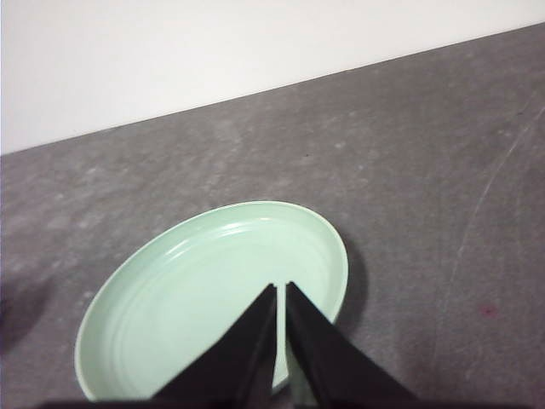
1. Along the direction of approach, how far does the plate located at (197,294) lie ahead of the tips? Report lengths in centimetres. Digits only.
16.1
2. How far left/right must the TCP travel to sit in line with the plate located at (197,294)? Report lengths in centimetres. Digits only. Positive means right.
-6.7
